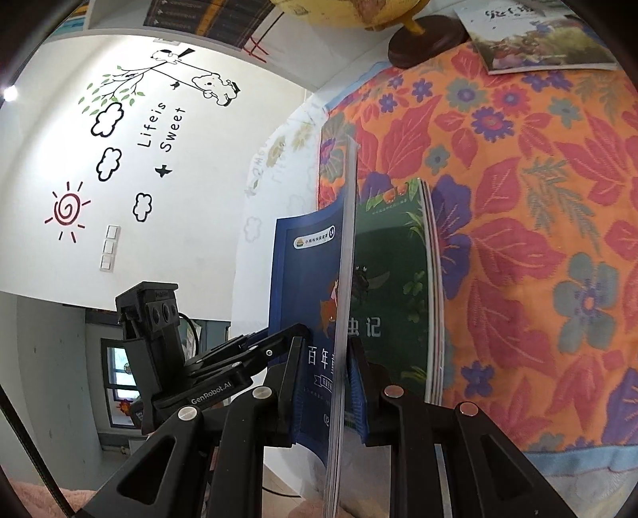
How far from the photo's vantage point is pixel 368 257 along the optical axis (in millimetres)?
216

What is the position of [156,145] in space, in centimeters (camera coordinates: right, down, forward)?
(-105.1, -86.5, 111.3)

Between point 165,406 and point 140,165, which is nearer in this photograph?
point 165,406

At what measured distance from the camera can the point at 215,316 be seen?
1298 millimetres

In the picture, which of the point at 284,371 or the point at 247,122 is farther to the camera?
the point at 247,122

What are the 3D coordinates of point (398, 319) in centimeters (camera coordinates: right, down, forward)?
(5.9, 3.0, 18.3)

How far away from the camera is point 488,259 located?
14.8cm

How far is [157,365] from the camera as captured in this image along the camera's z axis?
0.149 metres

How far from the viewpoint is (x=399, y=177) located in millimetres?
218

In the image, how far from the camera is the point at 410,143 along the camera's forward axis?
0.684ft

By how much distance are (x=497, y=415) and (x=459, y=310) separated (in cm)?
8.6

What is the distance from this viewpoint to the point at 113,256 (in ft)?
3.128

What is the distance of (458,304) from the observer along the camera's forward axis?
163 millimetres

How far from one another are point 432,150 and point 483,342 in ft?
0.566

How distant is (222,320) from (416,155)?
53.04 inches

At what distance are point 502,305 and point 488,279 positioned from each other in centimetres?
2.1

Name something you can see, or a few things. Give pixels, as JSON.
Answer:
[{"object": "blue book", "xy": [307, 279]}, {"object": "orange floral cloth", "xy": [538, 238]}]
